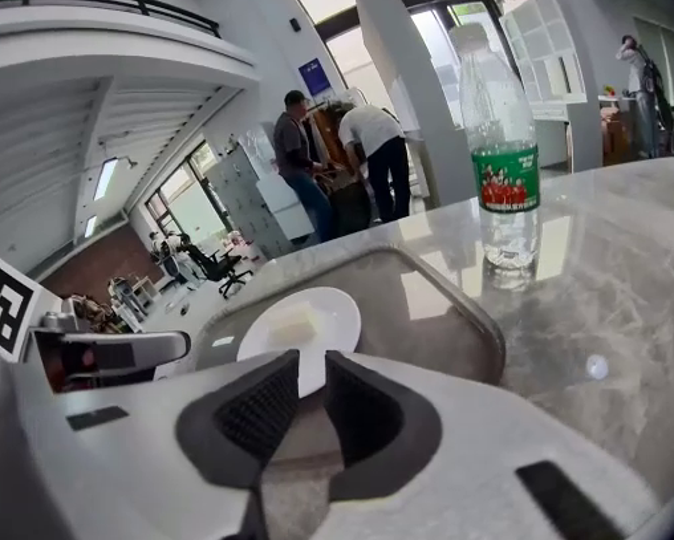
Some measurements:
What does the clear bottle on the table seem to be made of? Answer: Clear plastic
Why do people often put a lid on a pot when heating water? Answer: A lid keeps the heat in, so the water boils faster.
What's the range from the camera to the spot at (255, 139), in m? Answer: Somewhere near 2.12 meters.
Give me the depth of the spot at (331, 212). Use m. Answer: I'd say 1.90 meters.
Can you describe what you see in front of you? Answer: My gripper is over a shiny grey table with a tray holding a round white dish with a pale block on it, a clear bottle with a green label stands nearby, and people are in the bright room behind.
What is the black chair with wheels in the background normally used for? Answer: It is normally used for sitting on, such as when working at a desk.
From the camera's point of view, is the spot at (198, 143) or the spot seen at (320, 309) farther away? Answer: The spot at (198, 143) is further.
